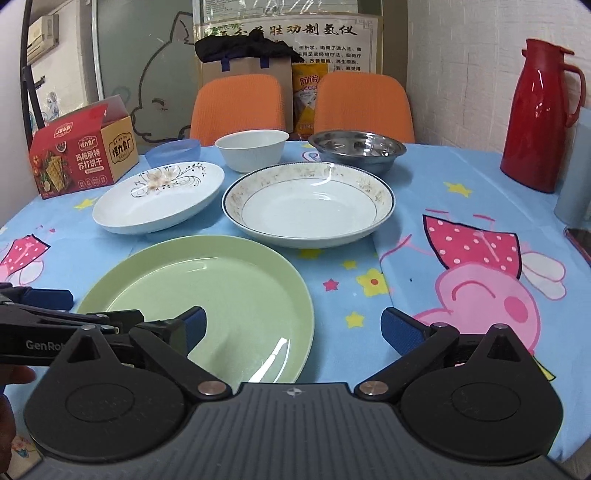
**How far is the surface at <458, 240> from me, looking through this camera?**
Approximately 9.9 in.

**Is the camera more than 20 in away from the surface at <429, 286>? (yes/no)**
No.

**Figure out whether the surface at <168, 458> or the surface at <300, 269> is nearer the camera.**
The surface at <168, 458>.

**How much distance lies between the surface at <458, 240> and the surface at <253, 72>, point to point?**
Approximately 46.1 in.

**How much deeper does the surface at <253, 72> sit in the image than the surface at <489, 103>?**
Approximately 19.3 in.

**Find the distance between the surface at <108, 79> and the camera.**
Approximately 47.7 in.

